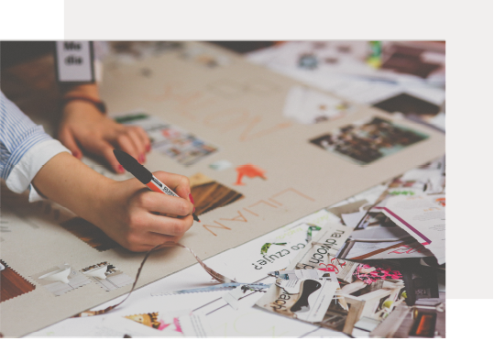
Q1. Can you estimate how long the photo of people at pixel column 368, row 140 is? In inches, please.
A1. I'd say 6.4 inches.

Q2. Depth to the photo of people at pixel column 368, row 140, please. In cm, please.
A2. That's 103.6 centimeters.

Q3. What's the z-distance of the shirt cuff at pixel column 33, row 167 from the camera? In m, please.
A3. Depth: 0.828 meters.

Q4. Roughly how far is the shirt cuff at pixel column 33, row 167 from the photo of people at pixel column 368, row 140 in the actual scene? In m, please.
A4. roughly 0.464 meters

